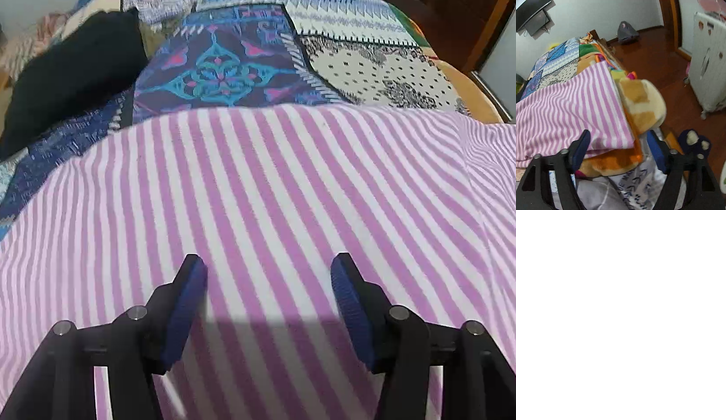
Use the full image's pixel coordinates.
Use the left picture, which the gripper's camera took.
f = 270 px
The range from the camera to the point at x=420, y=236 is 0.127 m.
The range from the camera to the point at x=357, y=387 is 0.093 m.
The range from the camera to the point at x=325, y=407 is 0.091 m.
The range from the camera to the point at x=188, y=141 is 0.163 m.
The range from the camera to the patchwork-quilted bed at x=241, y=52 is 0.274 m.
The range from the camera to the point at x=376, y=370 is 0.063 m.
